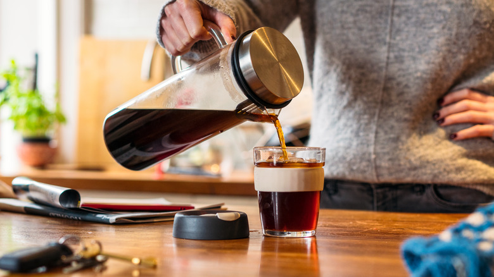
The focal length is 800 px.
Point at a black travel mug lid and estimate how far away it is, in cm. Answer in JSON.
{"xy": [211, 224], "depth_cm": 94.7}
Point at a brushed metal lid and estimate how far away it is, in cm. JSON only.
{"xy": [270, 66], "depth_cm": 96.6}
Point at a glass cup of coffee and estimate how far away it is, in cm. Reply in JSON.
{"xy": [289, 189], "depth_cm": 97.6}
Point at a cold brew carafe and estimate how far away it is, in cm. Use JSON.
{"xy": [206, 98], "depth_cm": 100.2}
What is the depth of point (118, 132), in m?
1.099
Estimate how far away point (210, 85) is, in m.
1.002
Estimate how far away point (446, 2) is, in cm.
132.0
